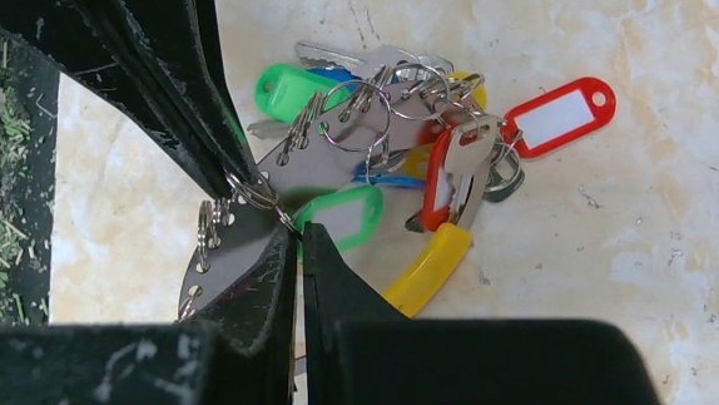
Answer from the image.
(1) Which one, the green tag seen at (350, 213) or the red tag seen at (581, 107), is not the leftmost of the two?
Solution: The red tag.
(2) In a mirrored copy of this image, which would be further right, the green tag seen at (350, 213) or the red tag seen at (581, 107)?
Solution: The green tag.
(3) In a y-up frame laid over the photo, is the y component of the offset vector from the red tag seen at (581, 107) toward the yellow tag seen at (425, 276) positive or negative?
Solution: Negative.
